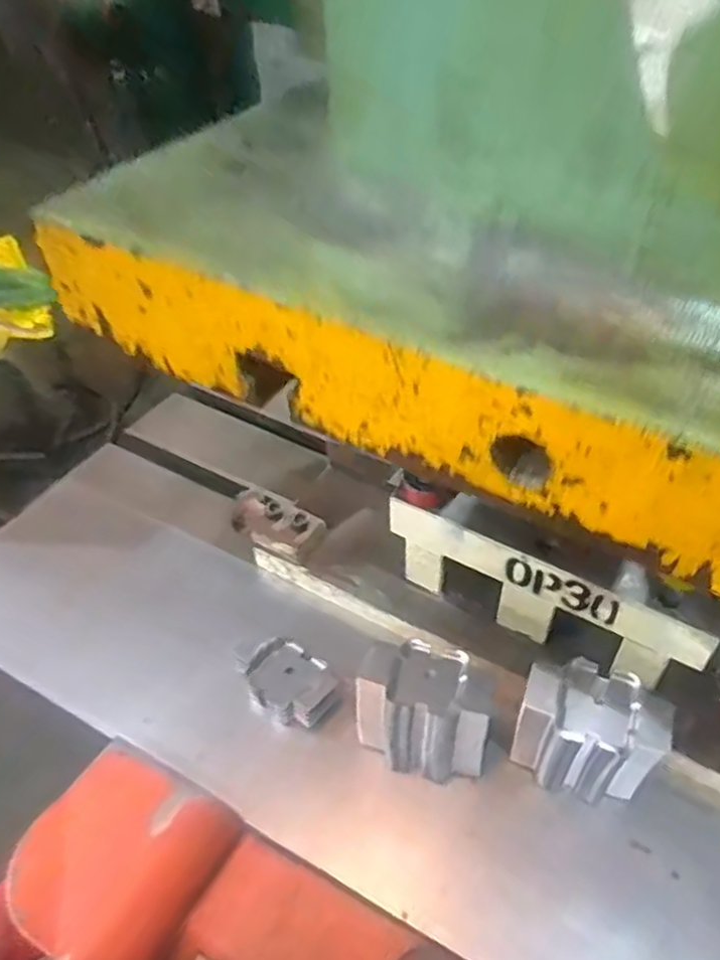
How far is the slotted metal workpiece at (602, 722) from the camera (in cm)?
53.1
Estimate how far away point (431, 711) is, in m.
0.531
